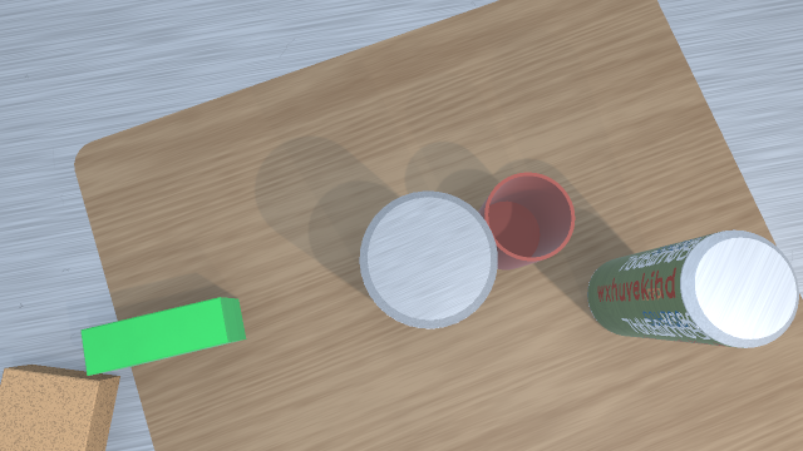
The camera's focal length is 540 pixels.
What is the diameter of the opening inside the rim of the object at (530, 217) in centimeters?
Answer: 4.7 centimetres
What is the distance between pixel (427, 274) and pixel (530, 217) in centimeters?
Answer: 14.5 centimetres
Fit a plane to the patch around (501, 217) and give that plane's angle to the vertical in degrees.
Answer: 90 degrees
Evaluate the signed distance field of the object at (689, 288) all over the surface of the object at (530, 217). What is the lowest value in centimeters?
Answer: 3.9 centimetres
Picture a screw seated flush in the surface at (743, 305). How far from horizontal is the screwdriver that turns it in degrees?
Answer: 90 degrees
